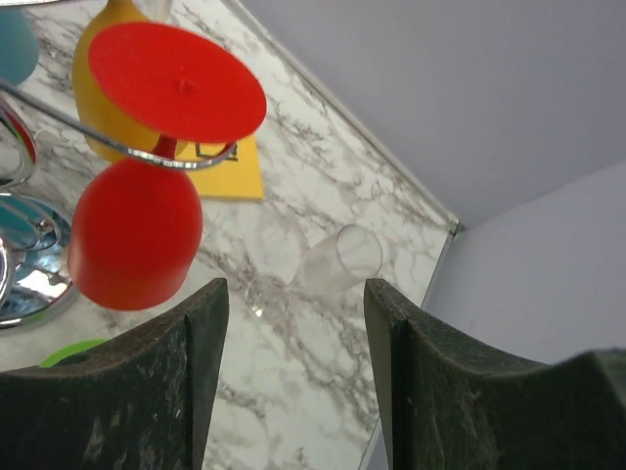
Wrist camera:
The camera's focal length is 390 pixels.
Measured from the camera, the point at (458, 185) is 29.8 inches away.
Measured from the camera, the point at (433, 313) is 27.5 inches away.
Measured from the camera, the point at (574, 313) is 18.6 inches away.
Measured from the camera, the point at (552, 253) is 22.7 inches away.
